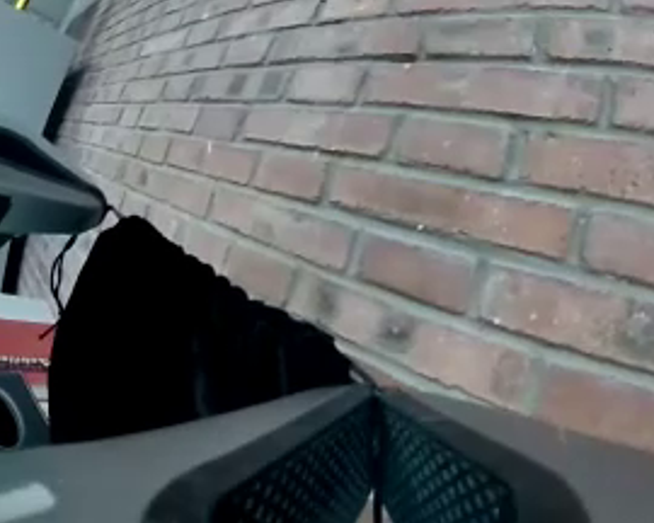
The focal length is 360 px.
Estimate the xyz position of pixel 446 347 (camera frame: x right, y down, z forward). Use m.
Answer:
(0.095, 0.071, 0.283)

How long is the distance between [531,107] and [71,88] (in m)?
1.551

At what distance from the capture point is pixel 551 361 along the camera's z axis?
235 mm

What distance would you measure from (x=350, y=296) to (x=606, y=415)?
0.232 meters

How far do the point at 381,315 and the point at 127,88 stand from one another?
0.835m

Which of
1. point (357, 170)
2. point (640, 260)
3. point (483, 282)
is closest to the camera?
point (640, 260)

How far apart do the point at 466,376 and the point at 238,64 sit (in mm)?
518

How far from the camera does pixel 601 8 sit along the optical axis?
218mm

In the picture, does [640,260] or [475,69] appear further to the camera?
[475,69]

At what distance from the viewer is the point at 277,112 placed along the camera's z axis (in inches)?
17.18

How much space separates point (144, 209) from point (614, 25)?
2.276 feet

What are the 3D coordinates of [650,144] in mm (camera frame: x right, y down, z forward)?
(237, -82, 199)

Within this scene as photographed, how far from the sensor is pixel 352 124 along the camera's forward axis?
14.34 inches

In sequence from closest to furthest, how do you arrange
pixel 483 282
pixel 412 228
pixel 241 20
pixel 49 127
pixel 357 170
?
pixel 483 282
pixel 412 228
pixel 357 170
pixel 241 20
pixel 49 127

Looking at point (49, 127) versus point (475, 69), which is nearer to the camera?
point (475, 69)

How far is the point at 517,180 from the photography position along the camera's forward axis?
262 mm

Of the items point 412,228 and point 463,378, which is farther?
point 412,228

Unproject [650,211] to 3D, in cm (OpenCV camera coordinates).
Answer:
(22.8, -2.9, 19.9)

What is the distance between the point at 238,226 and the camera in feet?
1.473

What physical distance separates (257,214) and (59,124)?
1.244 metres

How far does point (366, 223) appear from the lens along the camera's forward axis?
341 mm

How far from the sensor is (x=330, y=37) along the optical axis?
40.2 cm

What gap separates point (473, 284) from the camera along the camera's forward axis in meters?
0.275
